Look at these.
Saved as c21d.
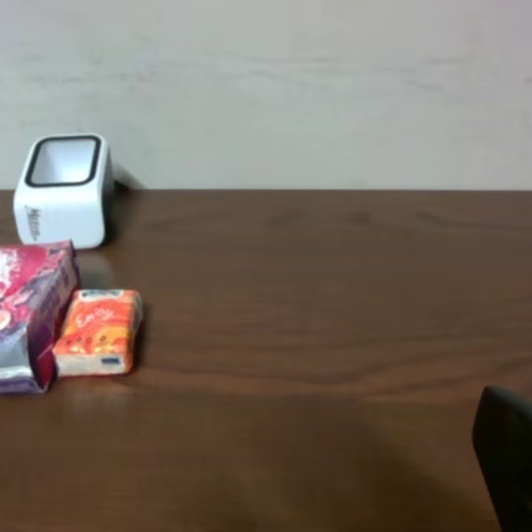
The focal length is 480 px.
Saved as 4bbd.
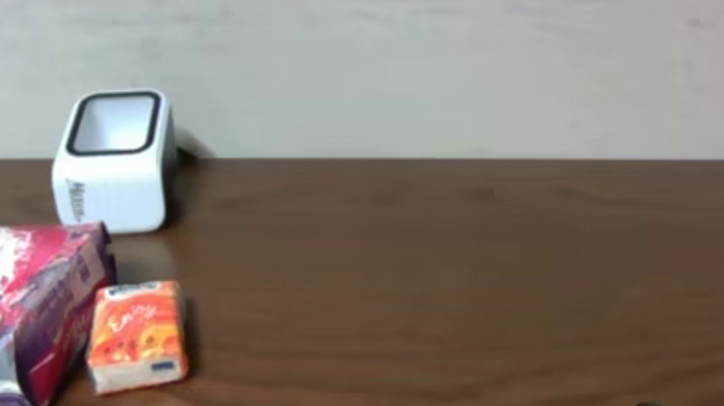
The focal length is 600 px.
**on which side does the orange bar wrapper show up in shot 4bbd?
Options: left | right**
left

